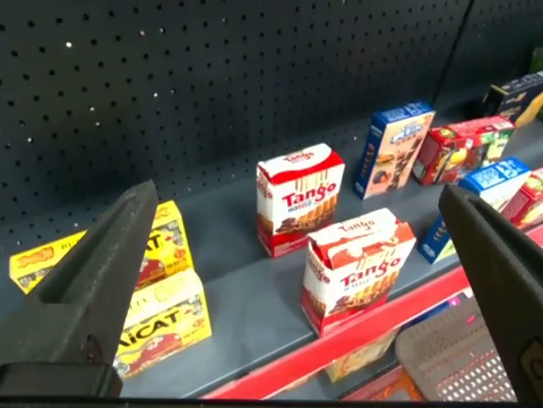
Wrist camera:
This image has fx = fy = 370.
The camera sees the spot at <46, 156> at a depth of 17.1in.
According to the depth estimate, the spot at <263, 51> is 18.4in from the camera.
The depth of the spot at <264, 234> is 19.0in.
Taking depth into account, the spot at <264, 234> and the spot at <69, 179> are 10.2in apart.
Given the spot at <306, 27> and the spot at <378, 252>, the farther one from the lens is the spot at <306, 27>.
